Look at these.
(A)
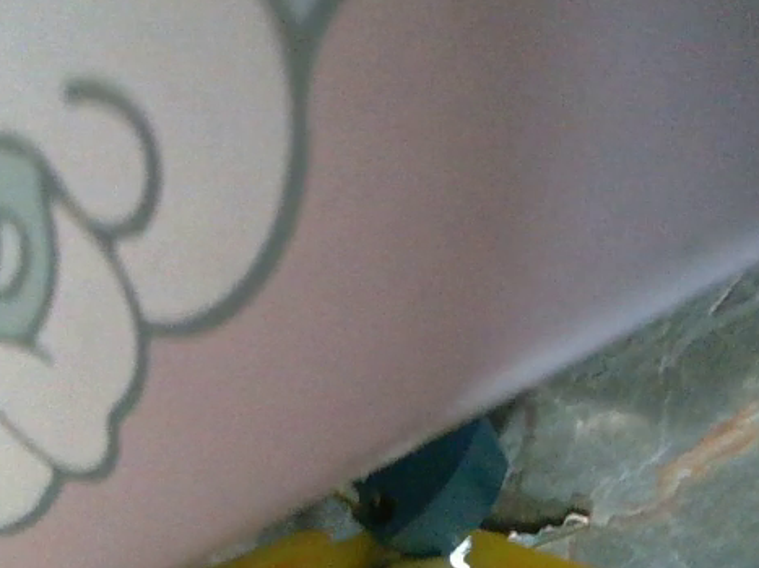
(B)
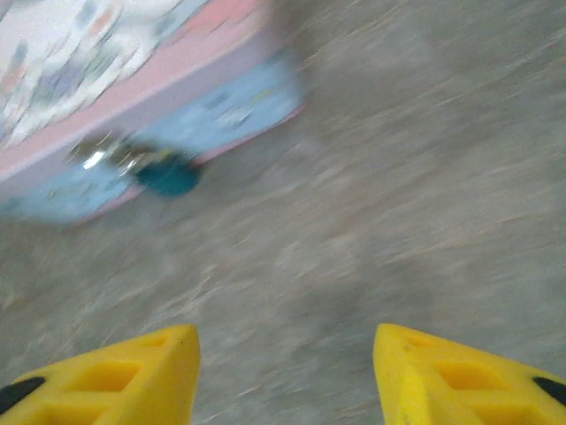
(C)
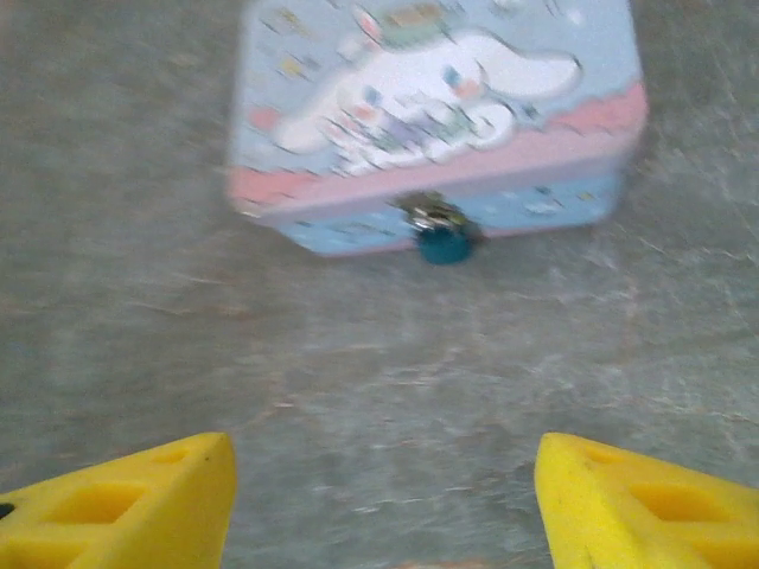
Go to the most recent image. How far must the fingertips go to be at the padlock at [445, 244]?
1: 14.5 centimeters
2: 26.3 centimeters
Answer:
1
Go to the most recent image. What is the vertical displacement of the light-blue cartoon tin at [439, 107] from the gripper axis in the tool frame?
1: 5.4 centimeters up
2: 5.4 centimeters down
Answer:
1
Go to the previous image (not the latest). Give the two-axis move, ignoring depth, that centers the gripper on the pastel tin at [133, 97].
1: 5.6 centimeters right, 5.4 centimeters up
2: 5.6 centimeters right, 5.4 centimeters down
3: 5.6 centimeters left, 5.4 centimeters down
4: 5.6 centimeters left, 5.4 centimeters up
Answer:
4
